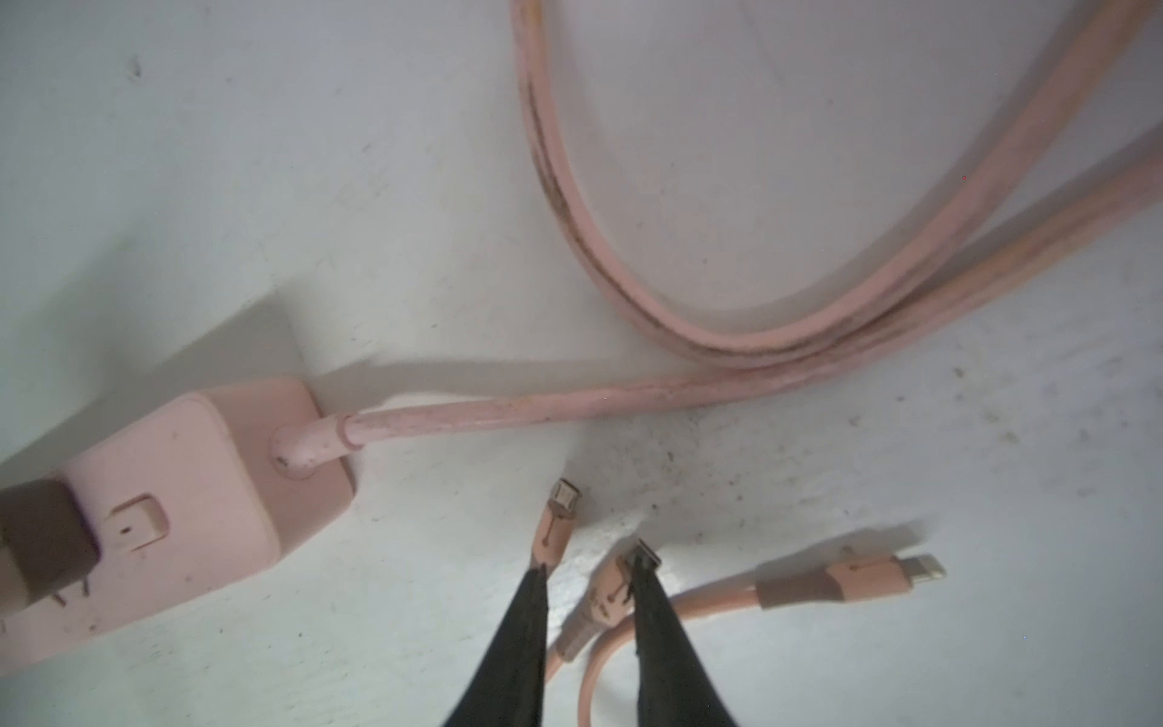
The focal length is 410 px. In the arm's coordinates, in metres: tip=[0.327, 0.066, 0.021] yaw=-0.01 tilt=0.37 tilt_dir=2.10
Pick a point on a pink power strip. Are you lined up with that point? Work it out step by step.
Pink power strip: pixel (195, 516)
Going straight down, the gripper lands at: (599, 550)
Offset right in the picture ≈ -0.096 m
Offset up in the picture ≈ 0.013 m
Picture right, in the arm's axes = (cos(yaw), sin(yaw)) = (cos(-0.01), sin(-0.01)) = (1.000, -0.010)
Picture up, in the arm's axes = (-sin(yaw), cos(yaw)) = (0.010, 1.000)
Move = offset right × picture right + offset up × picture up = -0.096 × (1.000, -0.010) + 0.013 × (0.010, 1.000) = (-0.096, 0.014) m
New position = tip + move = (0.327, 0.066) + (-0.096, 0.014) = (0.231, 0.080) m
Distance to move = √((-0.096)² + 0.014²) = 0.097 m
Lined up (within 0.02 m)? 0.097 ≥ 0.02, so no
